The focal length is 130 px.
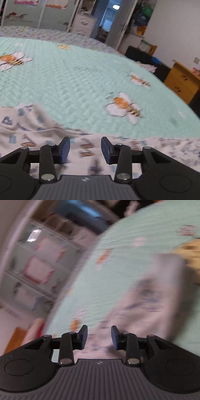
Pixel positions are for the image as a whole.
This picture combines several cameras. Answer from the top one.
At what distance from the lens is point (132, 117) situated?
0.311m

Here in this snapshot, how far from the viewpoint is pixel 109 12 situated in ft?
13.485

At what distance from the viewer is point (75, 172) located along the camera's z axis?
14.0 centimetres

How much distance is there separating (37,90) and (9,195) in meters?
0.253

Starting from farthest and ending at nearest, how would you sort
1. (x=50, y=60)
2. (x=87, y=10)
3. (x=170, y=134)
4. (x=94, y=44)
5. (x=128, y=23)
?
(x=128, y=23) > (x=87, y=10) > (x=94, y=44) > (x=50, y=60) > (x=170, y=134)

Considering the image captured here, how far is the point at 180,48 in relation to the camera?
1685 millimetres

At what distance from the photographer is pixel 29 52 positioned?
1.446 ft

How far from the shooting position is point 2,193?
1.39 inches

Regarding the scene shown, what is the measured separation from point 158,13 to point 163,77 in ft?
5.370

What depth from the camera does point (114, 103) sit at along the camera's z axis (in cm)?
33.4

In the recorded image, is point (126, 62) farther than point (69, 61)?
Yes

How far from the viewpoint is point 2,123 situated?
0.141m

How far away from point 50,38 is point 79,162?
91.4cm

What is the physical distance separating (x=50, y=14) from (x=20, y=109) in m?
2.357

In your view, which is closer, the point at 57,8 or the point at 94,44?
the point at 94,44

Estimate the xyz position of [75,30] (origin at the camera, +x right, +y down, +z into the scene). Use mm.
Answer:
(-433, -1325, 2135)

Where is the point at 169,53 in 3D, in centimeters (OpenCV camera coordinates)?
(120.3, -80.7, 187.5)
